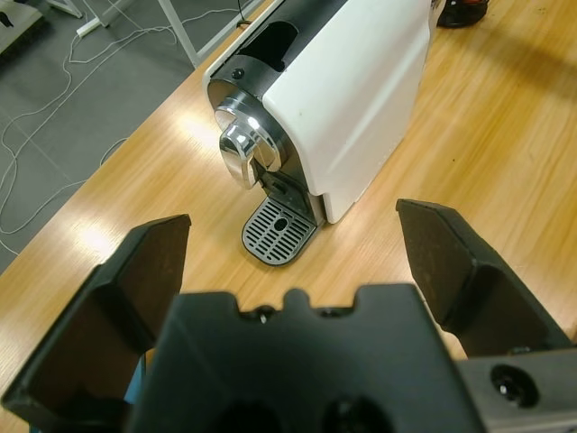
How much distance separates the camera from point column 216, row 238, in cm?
I'd estimate 38.5 centimetres.
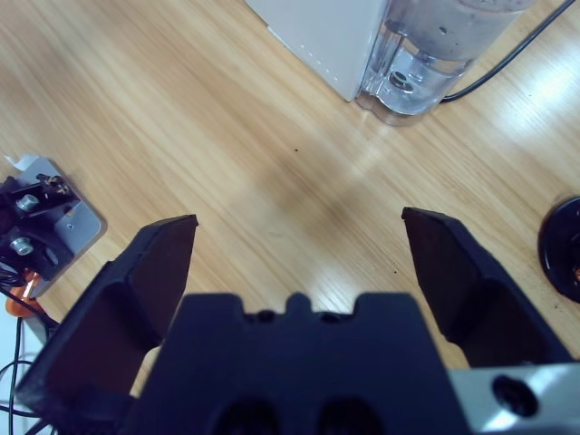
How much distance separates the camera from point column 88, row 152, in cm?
I'd estimate 28.6 centimetres.
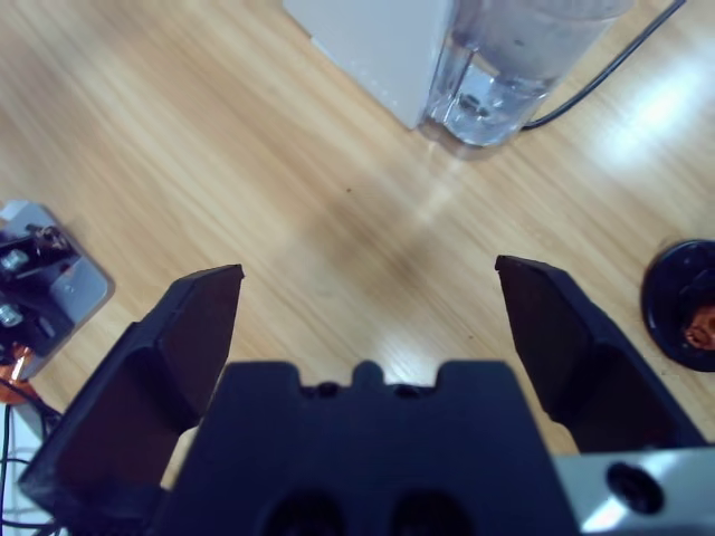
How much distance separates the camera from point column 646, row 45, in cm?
I'd estimate 29.8 centimetres.
